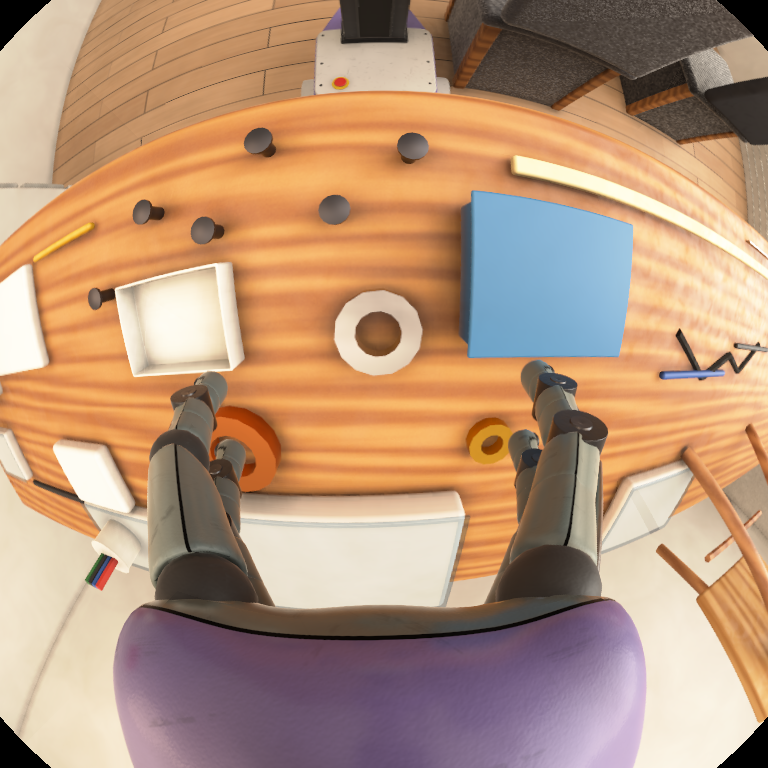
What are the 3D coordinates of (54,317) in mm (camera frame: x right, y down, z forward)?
(-521, -105, 273)

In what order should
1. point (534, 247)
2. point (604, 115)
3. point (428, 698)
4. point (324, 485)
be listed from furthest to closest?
1. point (604, 115)
2. point (324, 485)
3. point (534, 247)
4. point (428, 698)

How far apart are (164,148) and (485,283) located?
38.6cm

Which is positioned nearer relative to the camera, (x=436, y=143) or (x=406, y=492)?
(x=436, y=143)

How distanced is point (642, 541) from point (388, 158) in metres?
2.05

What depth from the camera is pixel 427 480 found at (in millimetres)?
395

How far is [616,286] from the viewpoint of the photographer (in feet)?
0.79

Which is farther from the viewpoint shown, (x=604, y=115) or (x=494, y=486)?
(x=604, y=115)

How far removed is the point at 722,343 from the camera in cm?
32.6

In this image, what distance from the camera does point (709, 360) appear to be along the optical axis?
1.114 feet

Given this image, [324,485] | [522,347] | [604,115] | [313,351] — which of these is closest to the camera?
[522,347]

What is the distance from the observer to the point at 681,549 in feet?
3.21

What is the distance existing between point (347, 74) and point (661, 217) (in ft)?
2.68

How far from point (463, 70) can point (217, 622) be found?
3.936 ft

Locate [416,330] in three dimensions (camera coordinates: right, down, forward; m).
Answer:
(0.031, -0.052, 0.292)

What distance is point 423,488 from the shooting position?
1.316ft

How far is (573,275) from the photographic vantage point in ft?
0.78

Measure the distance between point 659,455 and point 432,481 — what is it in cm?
47.6

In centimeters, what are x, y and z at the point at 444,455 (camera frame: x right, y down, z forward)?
(7.7, 9.1, 37.9)

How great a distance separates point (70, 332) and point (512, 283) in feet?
1.94

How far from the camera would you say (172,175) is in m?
0.23

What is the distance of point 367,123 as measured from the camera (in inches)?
8.85
